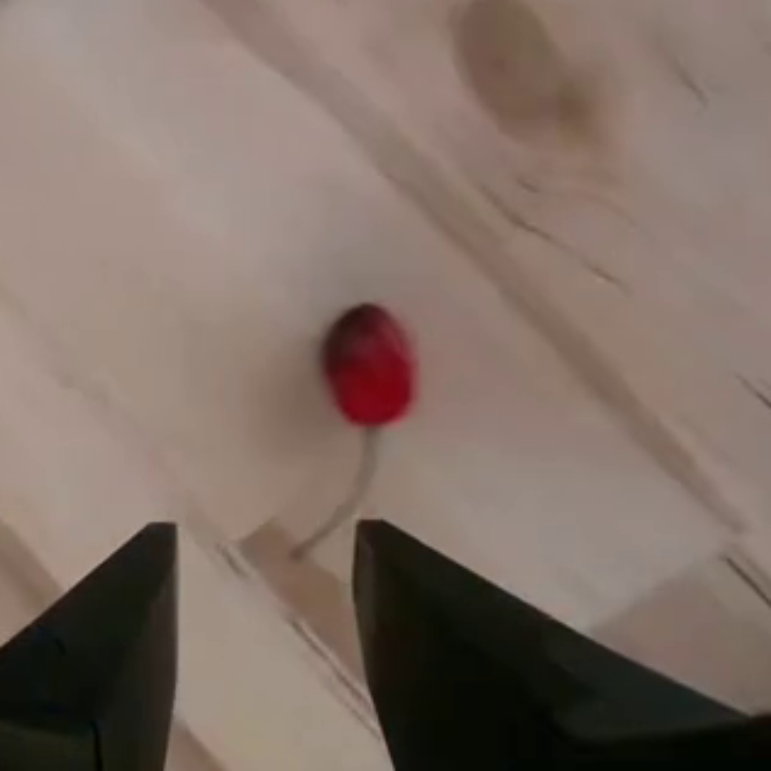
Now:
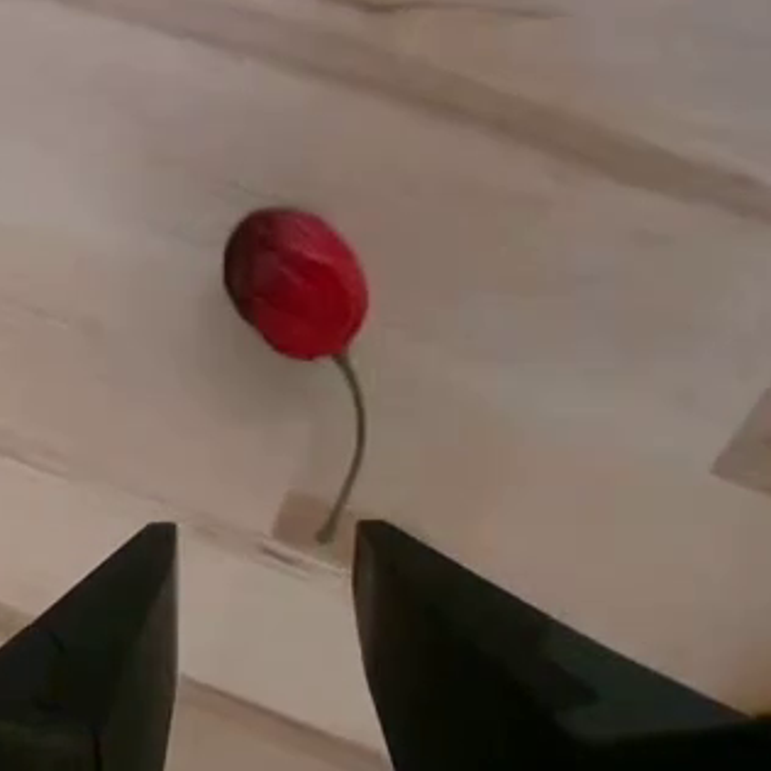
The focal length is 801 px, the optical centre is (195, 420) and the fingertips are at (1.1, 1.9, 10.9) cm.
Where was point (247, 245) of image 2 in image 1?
[357, 322]
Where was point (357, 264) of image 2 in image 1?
[420, 372]
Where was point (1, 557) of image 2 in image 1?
[6, 464]
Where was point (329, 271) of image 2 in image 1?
[404, 369]
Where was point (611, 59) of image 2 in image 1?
[641, 331]
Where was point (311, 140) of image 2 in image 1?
[427, 278]
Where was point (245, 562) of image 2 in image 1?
[205, 556]
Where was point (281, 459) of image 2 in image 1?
[276, 487]
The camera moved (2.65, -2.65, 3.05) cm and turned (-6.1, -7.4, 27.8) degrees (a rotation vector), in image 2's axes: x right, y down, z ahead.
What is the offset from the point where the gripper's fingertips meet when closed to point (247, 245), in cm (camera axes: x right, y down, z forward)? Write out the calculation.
Same point in image 1: (357, 322)
Lens distortion: small
With the camera's turn undone = (357, 322) rotated by (6.1, 7.4, -27.8) degrees = (379, 139)
Shift in x = 379 − 247 = 132 px
Pixels from centre = 379 − 195 = 184 px
Depth = (focal length × move right − pixels from centre × move ahead) / shift = (801 × 2.65 − 184 × 3.05) / 132 = (2122.65 − 561.2) / 132 = 1561.45 / 132 = 11.8 cm
Right of the camera = (x − centre x) × depth / focal length = (247 − 195) × 11.8 / 801 = 0.8 cm
Down from the camera = (y − centre y) × depth / focal length = (245 − 420) × 11.8 / 801 = -2.6 cm
Offset = (right, down, depth) − fingertips = (0.8, -2.6, 11.8) − (1.1, 1.9, 10.9) = (-0.3, -4.5, 0.9) cm
Between the fingers? no
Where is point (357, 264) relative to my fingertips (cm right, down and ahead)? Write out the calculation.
Same point in image 1: (420, 372)
Lens distortion: small
With the camera's turn undone = (420, 372) rotated by (6.1, 7.4, -27.8) degrees = (464, 153)
Shift in y = 153 − 264 = -111 px
Pixels from centre = 153 − 420 = -267 px
Depth = (focal length × move down − pixels from centre × move ahead) / shift = (801 × (-2.65) − (-267) × 3.05) / (-111) = (-2122.65 − (-814.35)) / (-111) = -1308.3 / (-111) = 11.8 cm
Right of the camera = (x − centre x) × depth / focal length = (357 − 195) × 11.8 / 801 = 2.4 cm
Down from the camera = (y − centre y) × depth / focal length = (264 − 420) × 11.8 / 801 = -2.3 cm
Offset = (right, down, depth) − fingertips = (2.4, -2.3, 11.8) − (1.1, 1.9, 10.9) = (1.3, -4.2, 0.9) cm
Between the fingers? no
